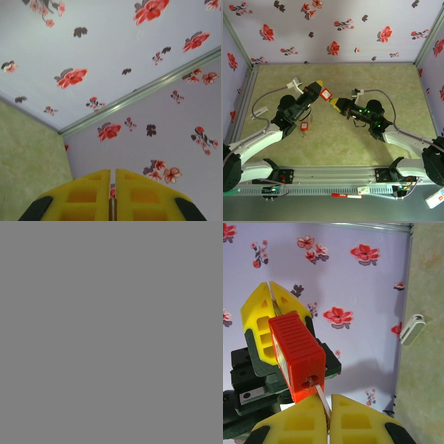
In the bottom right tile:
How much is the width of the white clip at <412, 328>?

approx. 0.044 metres

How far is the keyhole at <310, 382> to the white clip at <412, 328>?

approx. 0.481 metres

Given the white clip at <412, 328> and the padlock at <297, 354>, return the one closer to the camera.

the padlock

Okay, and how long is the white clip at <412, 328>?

approx. 0.102 metres

